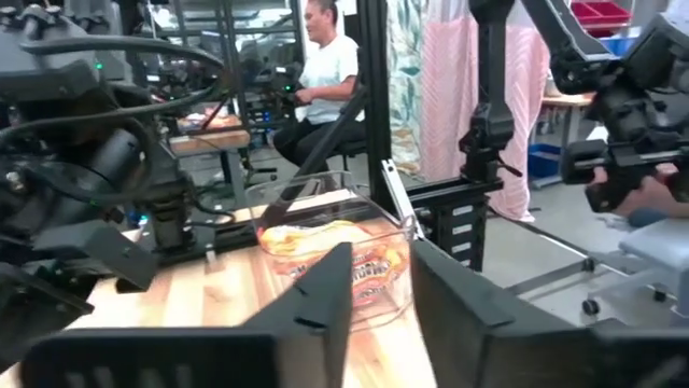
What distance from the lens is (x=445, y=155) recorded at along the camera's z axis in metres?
3.168

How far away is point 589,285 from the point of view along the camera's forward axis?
6.236 feet

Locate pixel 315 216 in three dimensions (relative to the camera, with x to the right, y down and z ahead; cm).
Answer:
(-5.6, 3.4, 61.9)

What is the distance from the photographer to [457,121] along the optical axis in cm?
298.1

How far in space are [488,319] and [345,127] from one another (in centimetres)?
59.5

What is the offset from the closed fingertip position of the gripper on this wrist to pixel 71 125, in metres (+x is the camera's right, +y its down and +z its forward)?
(-0.192, -0.066, 0.117)

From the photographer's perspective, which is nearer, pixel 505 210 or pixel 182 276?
pixel 182 276

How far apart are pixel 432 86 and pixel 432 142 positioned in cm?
50.5

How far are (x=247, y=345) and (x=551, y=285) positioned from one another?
2.279 m

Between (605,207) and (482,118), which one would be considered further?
(482,118)

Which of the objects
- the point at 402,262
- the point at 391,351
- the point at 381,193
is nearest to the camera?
the point at 391,351

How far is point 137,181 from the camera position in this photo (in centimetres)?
28.2

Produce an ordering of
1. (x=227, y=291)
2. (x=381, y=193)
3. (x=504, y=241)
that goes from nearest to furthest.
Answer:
(x=227, y=291)
(x=381, y=193)
(x=504, y=241)

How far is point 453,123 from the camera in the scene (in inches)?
118.42

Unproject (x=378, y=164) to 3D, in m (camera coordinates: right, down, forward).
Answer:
(0.058, -0.062, 0.666)

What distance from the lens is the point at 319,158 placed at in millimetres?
646

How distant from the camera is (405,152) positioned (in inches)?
151.30

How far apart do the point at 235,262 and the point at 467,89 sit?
8.778 feet

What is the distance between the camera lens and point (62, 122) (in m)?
0.222

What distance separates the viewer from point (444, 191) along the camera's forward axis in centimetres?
75.4

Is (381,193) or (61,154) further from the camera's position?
(381,193)

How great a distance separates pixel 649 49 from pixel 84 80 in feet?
1.955

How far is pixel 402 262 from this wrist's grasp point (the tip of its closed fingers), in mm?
325

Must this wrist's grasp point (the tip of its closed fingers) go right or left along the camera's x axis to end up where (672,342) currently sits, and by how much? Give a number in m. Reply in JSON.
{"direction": "right", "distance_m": 0.022}

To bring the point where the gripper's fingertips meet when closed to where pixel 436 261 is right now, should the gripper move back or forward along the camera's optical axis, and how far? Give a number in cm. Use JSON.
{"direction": "back", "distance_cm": 2.1}

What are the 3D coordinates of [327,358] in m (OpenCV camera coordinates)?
(-0.004, 0.028, 0.061)

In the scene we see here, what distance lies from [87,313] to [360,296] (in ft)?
0.870
